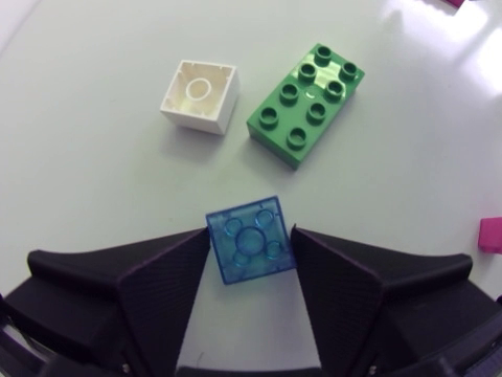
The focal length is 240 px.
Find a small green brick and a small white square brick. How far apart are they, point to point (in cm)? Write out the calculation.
Small green brick: at (293, 116), depth ≈ 10.6 cm
Small white square brick: at (202, 93), depth ≈ 11.3 cm
Offset across the image ≈ 4.6 cm
Depth offset = 11.3 - 10.6 = 0.7 cm
Distance = sqrt(offset across the image^2 + depth offset^2) = sqrt(4.6^2 + 0.7^2) = 4.7 cm
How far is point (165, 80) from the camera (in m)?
0.139
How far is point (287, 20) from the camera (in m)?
0.141
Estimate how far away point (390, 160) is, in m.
0.116
